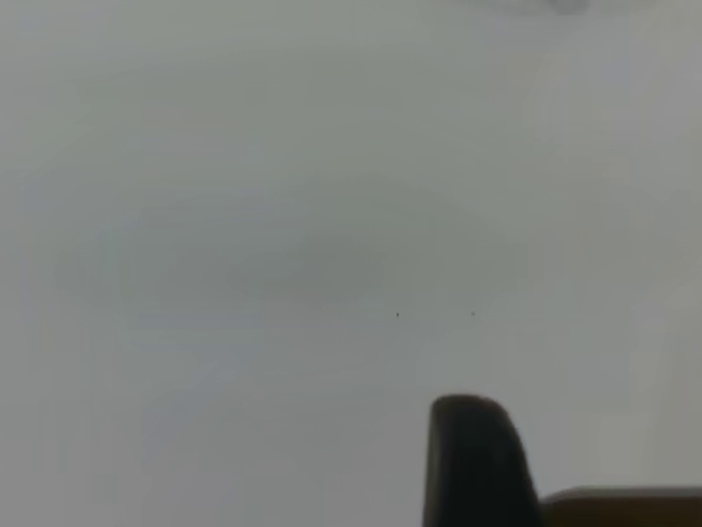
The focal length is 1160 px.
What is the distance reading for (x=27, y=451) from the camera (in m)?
0.463

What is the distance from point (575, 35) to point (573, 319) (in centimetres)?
14.1

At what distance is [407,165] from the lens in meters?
0.518

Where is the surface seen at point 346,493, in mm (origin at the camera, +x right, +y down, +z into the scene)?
(-2, 90, 461)

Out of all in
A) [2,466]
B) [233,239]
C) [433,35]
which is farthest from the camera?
[433,35]

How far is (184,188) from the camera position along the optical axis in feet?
1.676

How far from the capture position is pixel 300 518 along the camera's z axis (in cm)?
45.7

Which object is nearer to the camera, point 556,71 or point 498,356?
point 498,356

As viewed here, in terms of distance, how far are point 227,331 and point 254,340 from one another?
0.039 feet

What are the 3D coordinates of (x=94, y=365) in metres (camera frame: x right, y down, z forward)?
(-0.106, 0.042, 0.478)

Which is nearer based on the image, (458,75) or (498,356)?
(498,356)

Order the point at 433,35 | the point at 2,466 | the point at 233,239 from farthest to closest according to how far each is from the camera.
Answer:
the point at 433,35 → the point at 233,239 → the point at 2,466

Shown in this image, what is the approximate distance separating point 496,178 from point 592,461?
12.7 centimetres

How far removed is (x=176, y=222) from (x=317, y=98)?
88 millimetres

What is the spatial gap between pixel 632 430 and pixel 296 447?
13.3 centimetres

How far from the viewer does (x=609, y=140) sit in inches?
20.70

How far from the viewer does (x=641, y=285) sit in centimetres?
49.9

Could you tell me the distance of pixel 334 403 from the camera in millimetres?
475

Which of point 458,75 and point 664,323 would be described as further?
point 458,75

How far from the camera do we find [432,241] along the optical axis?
50.4 centimetres

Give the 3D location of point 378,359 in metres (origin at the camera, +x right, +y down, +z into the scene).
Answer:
(0.011, 0.040, 0.483)

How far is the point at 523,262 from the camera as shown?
502 mm

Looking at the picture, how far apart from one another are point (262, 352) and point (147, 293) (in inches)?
2.19
